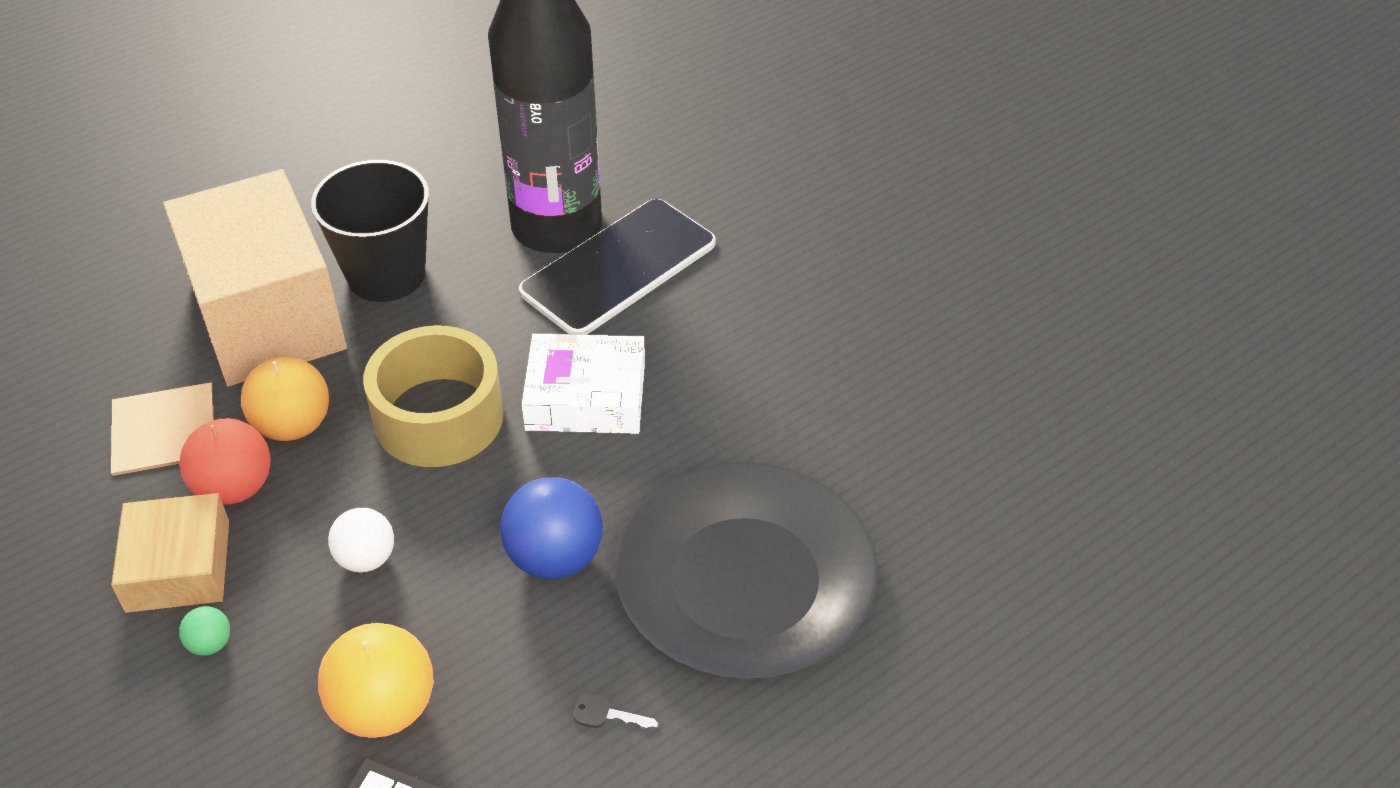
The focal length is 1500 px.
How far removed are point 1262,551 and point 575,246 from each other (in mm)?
571

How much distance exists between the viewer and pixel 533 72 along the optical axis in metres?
1.085

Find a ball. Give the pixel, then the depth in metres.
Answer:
[361, 540], 0.978 metres

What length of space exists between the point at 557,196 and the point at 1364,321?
0.639m

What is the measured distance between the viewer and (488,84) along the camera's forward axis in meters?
1.368

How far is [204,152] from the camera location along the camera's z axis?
1.302 m

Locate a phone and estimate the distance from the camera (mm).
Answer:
(616,267), 1195 mm

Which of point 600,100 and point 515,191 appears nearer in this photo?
point 515,191

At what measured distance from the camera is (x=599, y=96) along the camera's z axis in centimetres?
135.7

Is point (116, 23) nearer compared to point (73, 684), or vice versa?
point (73, 684)

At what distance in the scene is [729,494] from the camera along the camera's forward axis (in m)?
1.038

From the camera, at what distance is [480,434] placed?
41.96 inches

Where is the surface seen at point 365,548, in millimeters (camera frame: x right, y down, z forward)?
(-219, 101, 979)

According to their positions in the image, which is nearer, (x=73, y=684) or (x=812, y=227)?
(x=73, y=684)

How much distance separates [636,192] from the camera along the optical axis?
1268mm

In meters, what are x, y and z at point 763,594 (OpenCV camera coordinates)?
(0.042, 0.133, 0.992)

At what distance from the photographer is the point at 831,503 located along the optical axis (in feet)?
3.366

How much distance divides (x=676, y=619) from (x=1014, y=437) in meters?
0.294

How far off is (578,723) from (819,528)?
214 millimetres
